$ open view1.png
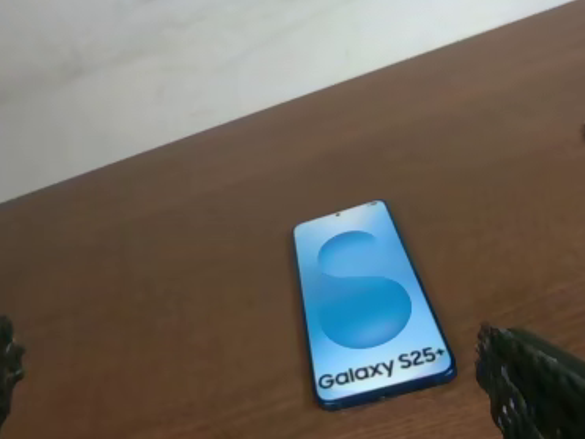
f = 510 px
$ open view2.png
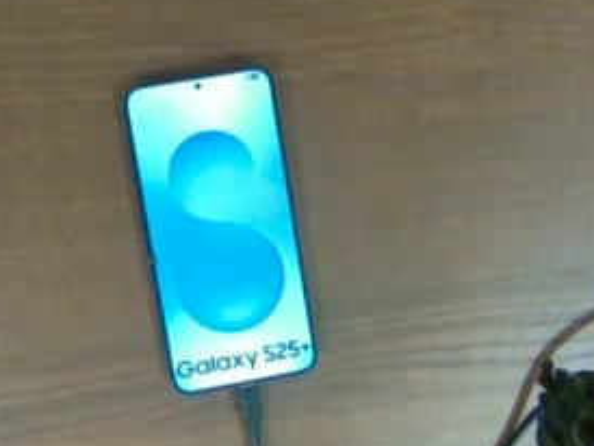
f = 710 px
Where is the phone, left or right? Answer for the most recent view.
Left.
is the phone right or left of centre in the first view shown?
Right.
